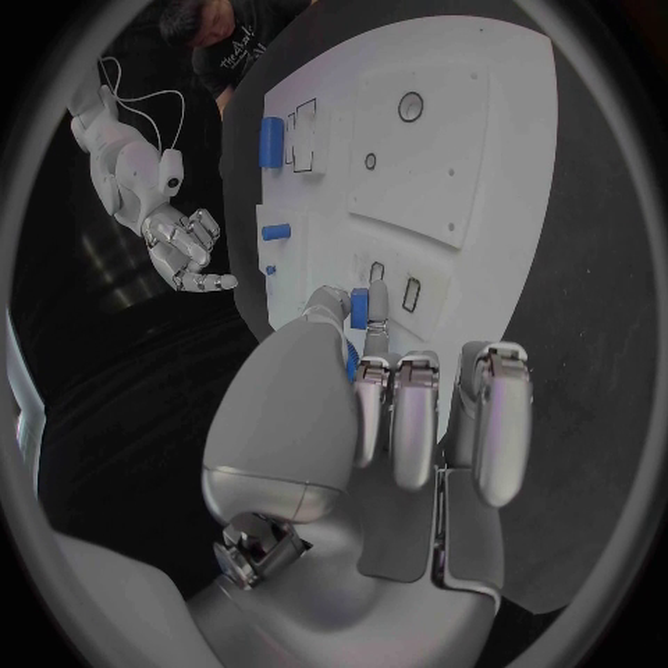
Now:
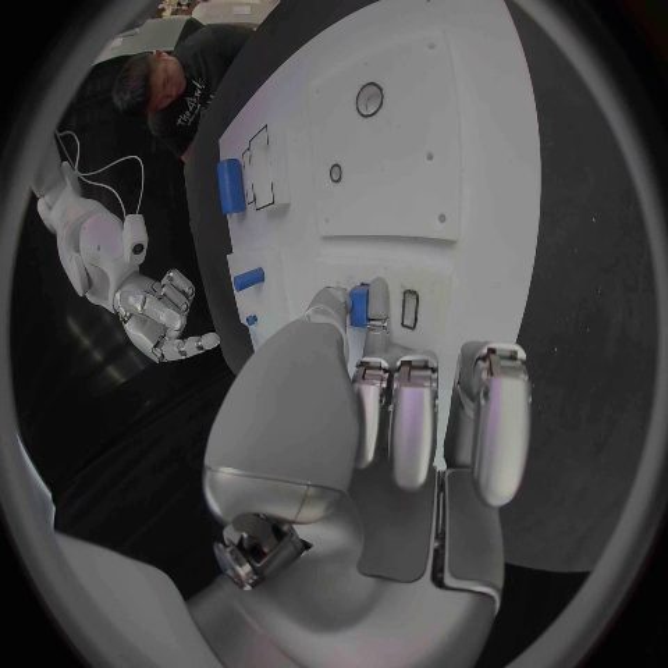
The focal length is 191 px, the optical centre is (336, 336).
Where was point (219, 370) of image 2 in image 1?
[227, 312]
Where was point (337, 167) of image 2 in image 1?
[372, 157]
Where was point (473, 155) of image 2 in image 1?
[489, 181]
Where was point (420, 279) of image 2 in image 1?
[424, 272]
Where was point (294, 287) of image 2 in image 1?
[316, 249]
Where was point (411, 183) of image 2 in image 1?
[431, 190]
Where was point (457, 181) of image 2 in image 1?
[470, 200]
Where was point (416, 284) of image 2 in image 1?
[420, 276]
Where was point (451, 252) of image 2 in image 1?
[454, 257]
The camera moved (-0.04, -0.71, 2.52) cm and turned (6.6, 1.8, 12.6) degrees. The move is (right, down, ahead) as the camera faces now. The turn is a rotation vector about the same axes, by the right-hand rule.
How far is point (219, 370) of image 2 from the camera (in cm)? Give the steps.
In image 1: (227, 312)
Lens distortion: too large to triangulate
Depth by eye: about 107.6 cm
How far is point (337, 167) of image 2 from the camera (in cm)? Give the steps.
In image 1: (372, 157)
Lens distortion: too large to triangulate
Depth by eye: about 12.6 cm
